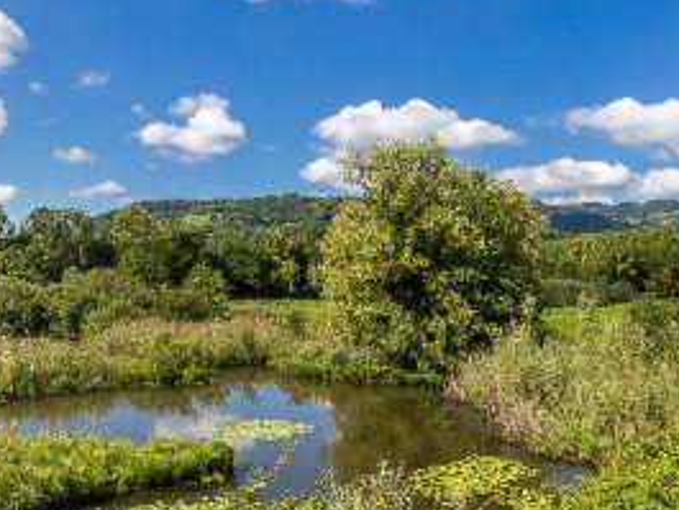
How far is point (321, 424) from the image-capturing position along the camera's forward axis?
99.9 ft

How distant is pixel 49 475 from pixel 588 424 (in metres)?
13.2

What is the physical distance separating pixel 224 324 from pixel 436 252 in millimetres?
12813

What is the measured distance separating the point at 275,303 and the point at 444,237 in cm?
2720

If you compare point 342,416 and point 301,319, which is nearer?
point 342,416

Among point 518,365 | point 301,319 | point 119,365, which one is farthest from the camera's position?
point 301,319

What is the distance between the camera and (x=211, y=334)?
41607 mm

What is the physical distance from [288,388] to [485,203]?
31.7 feet

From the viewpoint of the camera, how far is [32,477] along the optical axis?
61.9 ft

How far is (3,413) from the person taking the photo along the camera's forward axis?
97.5 ft

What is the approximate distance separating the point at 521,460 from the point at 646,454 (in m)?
10.9

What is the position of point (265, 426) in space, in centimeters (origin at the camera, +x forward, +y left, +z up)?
(2872, 211, -485)

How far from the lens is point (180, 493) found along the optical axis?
20.9 meters

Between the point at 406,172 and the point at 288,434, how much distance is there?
39.6ft

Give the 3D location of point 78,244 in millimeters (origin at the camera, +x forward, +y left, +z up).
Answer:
(74044, 18823, 655)

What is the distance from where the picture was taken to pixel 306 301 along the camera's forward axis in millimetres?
67083

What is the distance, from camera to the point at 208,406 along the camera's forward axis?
32.8 metres

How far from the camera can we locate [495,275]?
3766 centimetres

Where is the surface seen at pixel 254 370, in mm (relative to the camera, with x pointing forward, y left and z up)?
(40787, 3389, -4618)

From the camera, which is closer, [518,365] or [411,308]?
[518,365]

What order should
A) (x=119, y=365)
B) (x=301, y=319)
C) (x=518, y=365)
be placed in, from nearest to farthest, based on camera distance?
(x=518, y=365)
(x=119, y=365)
(x=301, y=319)

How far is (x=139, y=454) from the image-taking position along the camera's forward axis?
21473mm
